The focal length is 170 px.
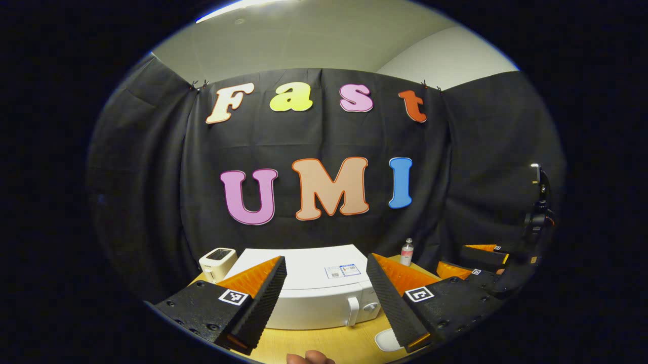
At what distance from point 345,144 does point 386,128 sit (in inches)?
10.61

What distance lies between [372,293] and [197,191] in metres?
0.94

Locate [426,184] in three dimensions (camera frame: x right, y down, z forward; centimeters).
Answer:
(57.1, 0.6, 77.7)

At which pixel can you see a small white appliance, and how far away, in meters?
[217,262], 0.479 meters

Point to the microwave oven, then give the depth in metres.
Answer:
[314, 293], 0.272 metres

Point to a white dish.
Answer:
(387, 341)

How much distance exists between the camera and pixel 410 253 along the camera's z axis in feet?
2.01

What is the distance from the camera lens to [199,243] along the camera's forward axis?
682mm

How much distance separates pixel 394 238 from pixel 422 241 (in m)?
0.24

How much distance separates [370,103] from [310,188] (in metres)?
0.63

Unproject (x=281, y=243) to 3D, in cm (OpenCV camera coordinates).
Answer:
(-21.1, 34.0, 74.5)

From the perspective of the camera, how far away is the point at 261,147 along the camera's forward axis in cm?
74.8

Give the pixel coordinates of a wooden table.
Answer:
[324, 344]

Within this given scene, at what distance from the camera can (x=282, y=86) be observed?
0.76m

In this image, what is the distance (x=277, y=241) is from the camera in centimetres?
74.3

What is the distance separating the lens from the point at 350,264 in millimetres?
403

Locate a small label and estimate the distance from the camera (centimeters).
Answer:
(345, 269), 37.3 centimeters

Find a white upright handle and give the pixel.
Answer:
(353, 311)

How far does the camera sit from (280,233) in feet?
2.44

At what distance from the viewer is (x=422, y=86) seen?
82.5 cm
